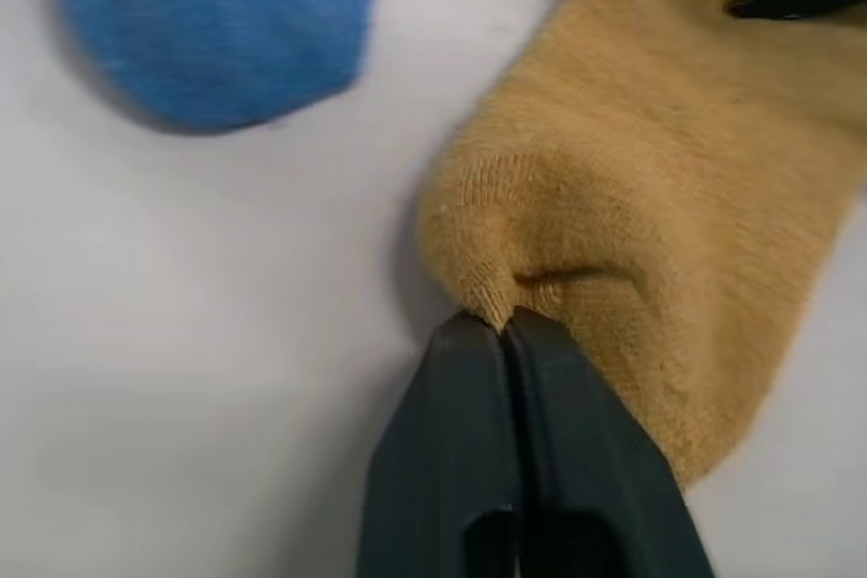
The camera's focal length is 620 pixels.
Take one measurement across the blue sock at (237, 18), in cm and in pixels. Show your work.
Real size ≈ 6.2 cm
Edge pixels: (66, 18), (366, 18)
Size in pixels = 366 - 66 = 300 px
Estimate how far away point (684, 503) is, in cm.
6.1
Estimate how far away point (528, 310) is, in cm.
9.5
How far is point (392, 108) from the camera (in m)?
0.127
